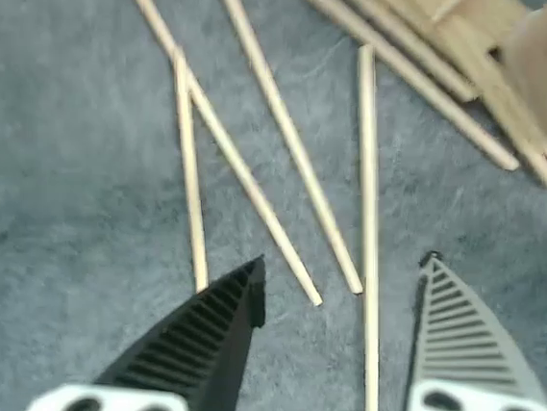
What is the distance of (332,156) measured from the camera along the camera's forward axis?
0.216 m

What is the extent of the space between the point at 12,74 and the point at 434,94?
0.228 metres

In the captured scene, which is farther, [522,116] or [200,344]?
[522,116]

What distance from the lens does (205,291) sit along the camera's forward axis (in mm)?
116

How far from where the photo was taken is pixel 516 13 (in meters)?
0.206

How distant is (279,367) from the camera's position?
0.215 m

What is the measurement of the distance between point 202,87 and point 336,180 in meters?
0.086

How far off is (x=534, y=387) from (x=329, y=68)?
0.580 feet

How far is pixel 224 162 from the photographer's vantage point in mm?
224

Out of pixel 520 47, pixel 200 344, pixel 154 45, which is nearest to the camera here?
pixel 200 344

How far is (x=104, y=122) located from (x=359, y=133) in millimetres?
135

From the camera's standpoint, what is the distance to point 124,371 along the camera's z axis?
0.087 metres

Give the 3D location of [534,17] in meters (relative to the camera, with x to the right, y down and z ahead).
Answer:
(0.111, -0.079, 0.181)

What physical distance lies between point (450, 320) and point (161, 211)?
6.49 inches

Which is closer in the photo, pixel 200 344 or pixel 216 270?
pixel 200 344

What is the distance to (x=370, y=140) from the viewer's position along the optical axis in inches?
8.38

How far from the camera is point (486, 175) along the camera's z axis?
205mm

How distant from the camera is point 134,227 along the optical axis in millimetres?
229

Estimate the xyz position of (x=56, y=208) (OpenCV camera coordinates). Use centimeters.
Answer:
(-11.7, 0.2, 23.6)

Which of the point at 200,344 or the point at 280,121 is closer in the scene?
the point at 200,344

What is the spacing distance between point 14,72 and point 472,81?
0.798 feet

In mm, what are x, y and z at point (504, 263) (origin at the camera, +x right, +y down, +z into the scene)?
(108, 27, 202)

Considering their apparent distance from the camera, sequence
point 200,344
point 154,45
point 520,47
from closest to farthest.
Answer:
point 200,344 < point 520,47 < point 154,45
